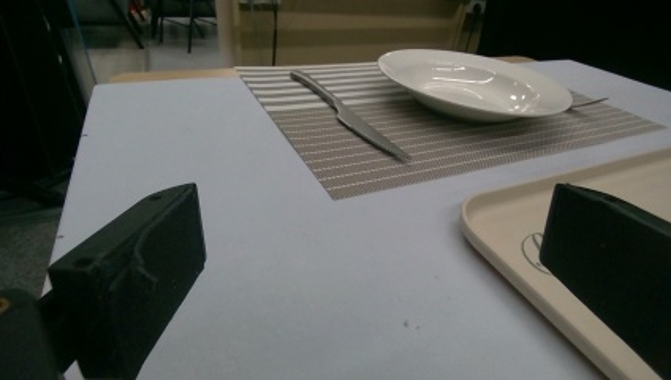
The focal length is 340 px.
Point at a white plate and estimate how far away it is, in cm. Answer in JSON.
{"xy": [477, 87], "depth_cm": 44.3}
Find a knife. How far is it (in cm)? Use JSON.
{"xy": [348, 117], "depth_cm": 34.2}
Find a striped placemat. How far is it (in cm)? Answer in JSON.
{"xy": [453, 146], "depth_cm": 32.1}
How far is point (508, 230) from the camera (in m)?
0.22
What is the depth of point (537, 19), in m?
1.32
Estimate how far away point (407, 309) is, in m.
0.17
